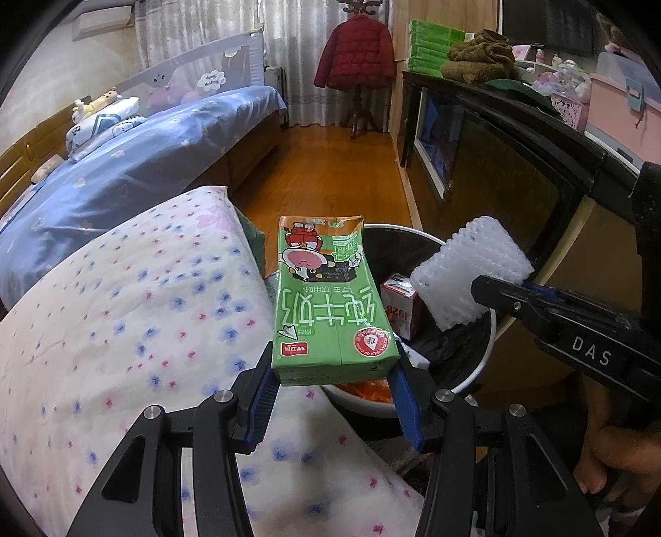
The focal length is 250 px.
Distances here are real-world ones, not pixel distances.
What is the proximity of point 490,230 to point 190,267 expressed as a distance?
0.814ft

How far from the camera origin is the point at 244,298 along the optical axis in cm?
19.0

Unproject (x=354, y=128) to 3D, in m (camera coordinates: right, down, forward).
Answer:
(0.168, -1.295, 1.844)

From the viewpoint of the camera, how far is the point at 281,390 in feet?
0.475

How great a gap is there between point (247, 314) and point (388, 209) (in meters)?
1.077

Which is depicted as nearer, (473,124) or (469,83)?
(473,124)

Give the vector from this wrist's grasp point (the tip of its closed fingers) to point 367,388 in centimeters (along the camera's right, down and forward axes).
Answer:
(3.2, 6.7, 9.9)

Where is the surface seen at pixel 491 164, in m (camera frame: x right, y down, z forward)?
(0.263, -0.200, 0.333)

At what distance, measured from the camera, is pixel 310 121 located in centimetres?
210.1

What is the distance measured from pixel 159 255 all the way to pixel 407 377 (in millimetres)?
260

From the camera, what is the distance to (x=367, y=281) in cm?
11.3

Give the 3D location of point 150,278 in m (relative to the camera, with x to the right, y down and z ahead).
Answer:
(-0.178, -0.005, 0.201)

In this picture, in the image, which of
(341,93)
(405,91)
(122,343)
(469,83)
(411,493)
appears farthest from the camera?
(341,93)

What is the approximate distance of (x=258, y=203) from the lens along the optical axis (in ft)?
3.761

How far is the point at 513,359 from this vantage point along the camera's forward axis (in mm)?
386

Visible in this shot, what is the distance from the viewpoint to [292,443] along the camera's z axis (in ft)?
0.404

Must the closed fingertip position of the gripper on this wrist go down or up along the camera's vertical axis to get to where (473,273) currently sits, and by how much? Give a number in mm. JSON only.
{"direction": "up", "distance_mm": 41}

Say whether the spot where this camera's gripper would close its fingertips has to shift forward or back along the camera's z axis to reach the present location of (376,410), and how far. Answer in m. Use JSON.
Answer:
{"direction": "forward", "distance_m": 0.026}

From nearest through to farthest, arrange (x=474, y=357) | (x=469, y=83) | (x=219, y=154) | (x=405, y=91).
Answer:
(x=474, y=357)
(x=469, y=83)
(x=219, y=154)
(x=405, y=91)

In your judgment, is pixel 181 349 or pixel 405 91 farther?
pixel 405 91

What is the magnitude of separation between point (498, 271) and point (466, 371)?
10.1cm

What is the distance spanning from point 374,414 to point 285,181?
135.3 centimetres

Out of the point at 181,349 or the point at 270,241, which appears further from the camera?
the point at 270,241

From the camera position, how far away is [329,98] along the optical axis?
6.277 feet

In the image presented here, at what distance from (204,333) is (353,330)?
12.6 centimetres

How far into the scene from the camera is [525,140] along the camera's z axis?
0.234 m

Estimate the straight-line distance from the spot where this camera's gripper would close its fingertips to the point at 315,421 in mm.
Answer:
48
